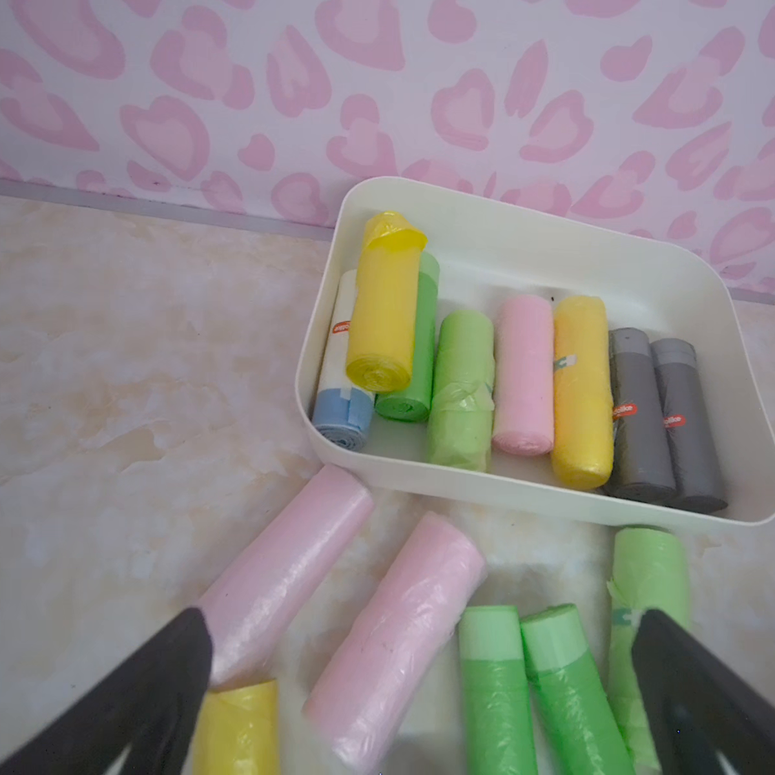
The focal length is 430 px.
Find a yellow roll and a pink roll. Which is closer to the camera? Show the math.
Yellow roll: at (385, 310), depth ~ 31.1 cm
Pink roll: at (363, 692), depth ~ 23.7 cm
Comparison: 23.7 < 31.1
Closer: pink roll
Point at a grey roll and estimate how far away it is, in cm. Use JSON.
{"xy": [695, 458], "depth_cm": 35.1}
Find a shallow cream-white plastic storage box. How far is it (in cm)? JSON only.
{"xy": [506, 248], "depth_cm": 43.4}
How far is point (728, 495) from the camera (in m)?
0.35
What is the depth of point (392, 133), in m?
0.40
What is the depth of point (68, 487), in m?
0.30
